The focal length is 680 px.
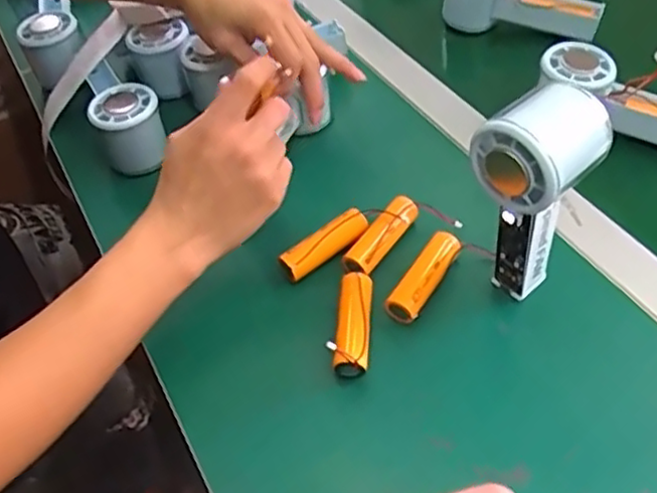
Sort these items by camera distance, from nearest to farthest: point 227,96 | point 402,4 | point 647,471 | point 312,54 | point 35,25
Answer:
point 647,471 < point 227,96 < point 312,54 < point 35,25 < point 402,4

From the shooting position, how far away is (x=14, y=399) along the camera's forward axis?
378 mm

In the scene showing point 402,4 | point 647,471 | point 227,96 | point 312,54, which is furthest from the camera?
point 402,4

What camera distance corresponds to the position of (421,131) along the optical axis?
624mm

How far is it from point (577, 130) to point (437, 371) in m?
0.176

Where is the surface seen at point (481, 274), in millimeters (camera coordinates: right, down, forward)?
(110, 20, 489)

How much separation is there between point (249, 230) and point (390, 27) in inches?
41.27

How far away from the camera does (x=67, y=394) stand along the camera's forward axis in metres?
0.397

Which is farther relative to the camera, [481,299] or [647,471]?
[481,299]

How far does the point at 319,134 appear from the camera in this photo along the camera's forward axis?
600mm

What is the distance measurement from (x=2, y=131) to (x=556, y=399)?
3.832 ft

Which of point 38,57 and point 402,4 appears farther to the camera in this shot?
point 402,4

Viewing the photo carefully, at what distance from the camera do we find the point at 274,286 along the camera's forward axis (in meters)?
0.489

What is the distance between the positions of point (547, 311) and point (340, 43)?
12.49 inches

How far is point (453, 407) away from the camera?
0.425 meters

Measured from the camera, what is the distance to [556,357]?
43.9cm

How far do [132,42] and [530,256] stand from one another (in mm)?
412

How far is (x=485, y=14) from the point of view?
2.214ft

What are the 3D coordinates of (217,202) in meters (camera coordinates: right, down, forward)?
(-0.072, -0.028, 0.439)

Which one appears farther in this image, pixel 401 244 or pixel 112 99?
pixel 112 99

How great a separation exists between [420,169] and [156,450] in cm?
34.7

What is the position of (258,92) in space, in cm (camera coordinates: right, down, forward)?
(-4.5, -10.0, 43.8)

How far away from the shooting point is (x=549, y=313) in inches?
18.08
